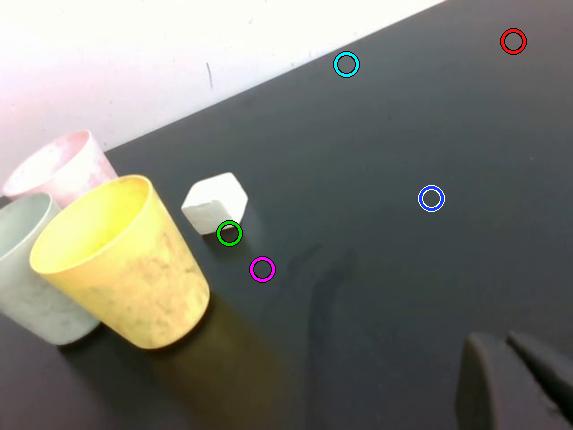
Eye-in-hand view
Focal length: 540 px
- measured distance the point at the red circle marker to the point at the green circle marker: 21.5 centimetres
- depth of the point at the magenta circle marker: 28.9 centimetres
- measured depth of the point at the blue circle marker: 27.3 centimetres
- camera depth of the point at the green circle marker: 32.6 centimetres
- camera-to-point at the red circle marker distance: 34.3 centimetres
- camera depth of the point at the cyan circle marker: 42.2 centimetres
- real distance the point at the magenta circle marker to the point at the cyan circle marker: 20.8 centimetres
